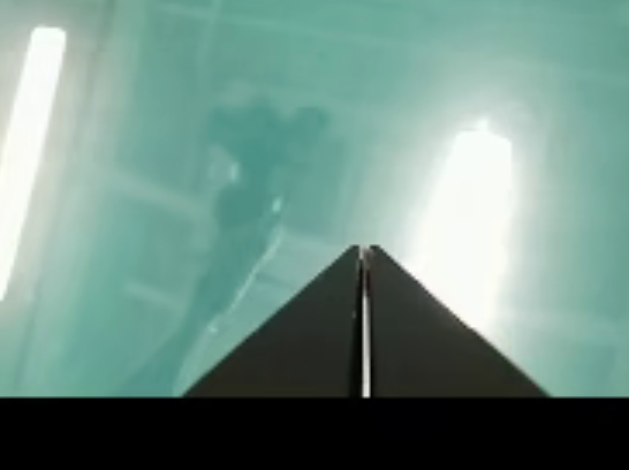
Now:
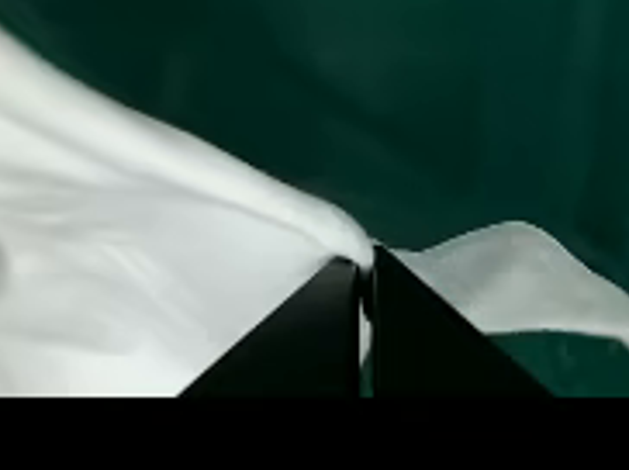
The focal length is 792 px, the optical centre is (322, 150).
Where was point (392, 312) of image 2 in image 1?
on the gripper
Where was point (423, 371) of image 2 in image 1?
on the gripper
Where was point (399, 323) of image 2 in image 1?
on the gripper
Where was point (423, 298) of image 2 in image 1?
on the gripper
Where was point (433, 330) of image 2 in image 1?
on the gripper
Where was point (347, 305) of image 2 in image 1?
on the gripper
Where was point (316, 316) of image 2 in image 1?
on the gripper
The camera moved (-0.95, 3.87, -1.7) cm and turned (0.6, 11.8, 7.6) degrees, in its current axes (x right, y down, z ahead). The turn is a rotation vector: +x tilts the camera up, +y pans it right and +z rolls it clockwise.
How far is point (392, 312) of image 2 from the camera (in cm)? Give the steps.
Match in image 1: it moves with the camera, so can't triangulate
Depth ≈ 13.1 cm
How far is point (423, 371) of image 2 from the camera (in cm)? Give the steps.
Match in image 1: it moves with the camera, so can't triangulate
Depth ≈ 11.0 cm
